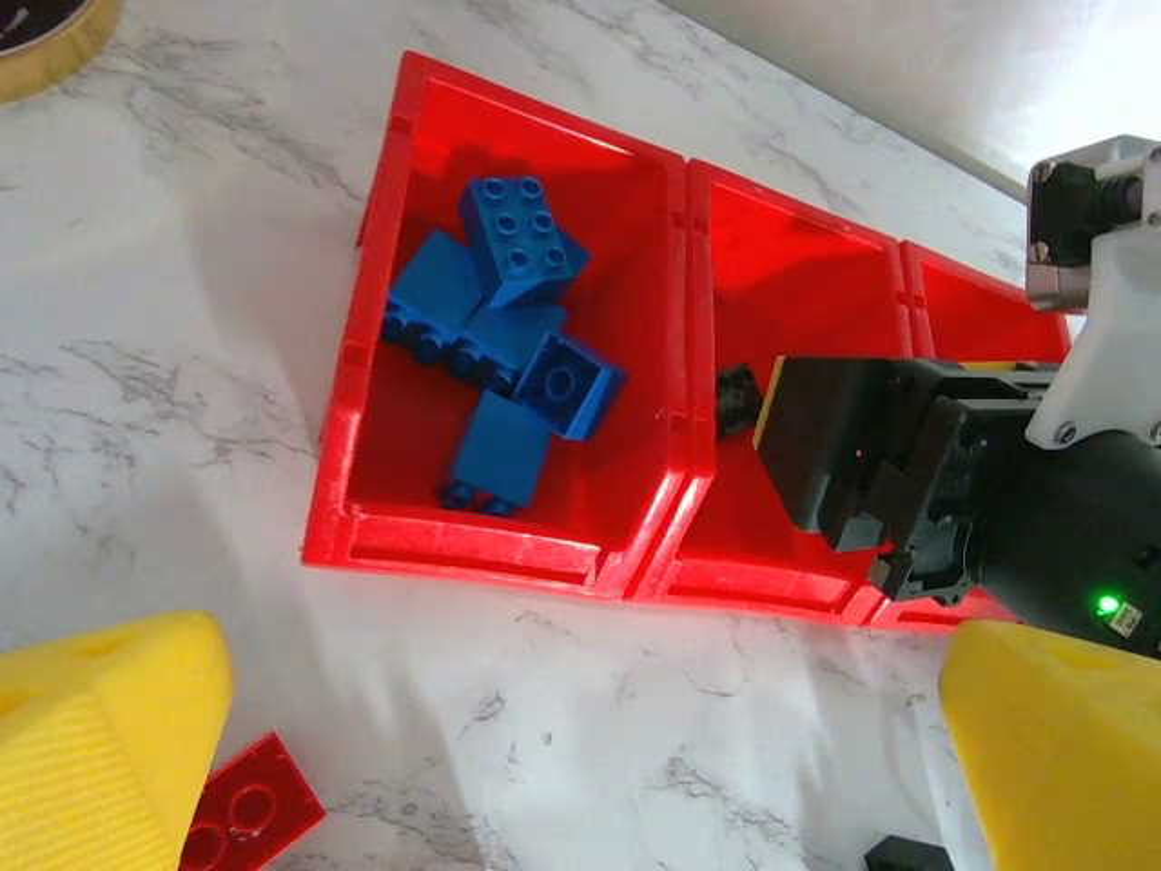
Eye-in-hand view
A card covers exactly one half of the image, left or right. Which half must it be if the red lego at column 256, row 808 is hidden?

left

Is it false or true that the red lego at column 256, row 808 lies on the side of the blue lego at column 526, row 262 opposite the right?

true

